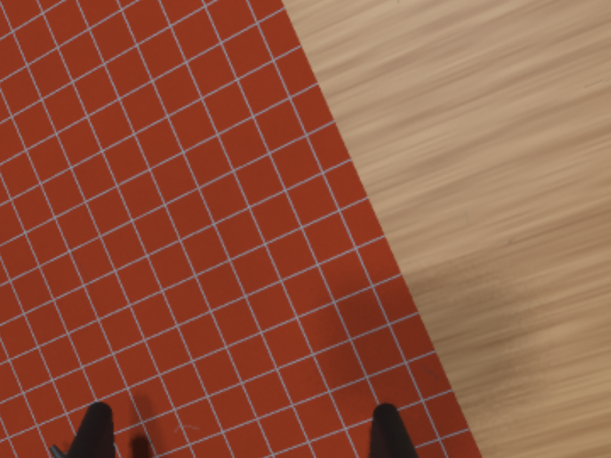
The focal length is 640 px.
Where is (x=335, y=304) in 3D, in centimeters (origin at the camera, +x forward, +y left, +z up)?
(16.7, -0.8, -2.0)

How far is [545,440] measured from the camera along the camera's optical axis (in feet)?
0.530

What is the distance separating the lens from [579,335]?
0.161 meters

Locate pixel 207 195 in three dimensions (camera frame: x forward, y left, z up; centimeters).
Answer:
(17.2, 2.7, 0.9)

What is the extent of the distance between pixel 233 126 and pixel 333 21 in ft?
0.120

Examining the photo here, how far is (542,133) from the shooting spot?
0.536 feet

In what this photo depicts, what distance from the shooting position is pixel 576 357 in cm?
16.1

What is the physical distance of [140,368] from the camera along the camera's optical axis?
174 mm

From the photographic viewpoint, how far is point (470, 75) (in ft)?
0.544

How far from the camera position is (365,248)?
16.7cm

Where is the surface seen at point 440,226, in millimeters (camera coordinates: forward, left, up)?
(166, -34, 0)

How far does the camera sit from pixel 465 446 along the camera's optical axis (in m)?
0.162

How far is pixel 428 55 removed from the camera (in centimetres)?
16.7
